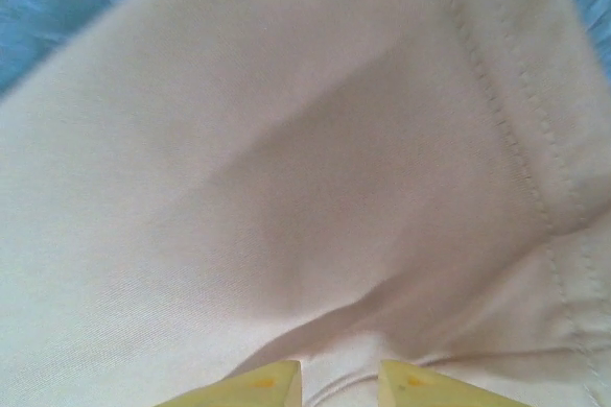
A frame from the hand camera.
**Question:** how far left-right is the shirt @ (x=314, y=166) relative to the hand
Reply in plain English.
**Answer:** 0.6cm to the left.

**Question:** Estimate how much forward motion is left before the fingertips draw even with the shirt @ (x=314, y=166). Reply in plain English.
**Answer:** Around 2.4cm to go.

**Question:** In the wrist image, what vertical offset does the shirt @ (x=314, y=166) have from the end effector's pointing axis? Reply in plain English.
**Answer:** Looks like 4.3cm up.

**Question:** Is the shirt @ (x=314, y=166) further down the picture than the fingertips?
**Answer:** No.

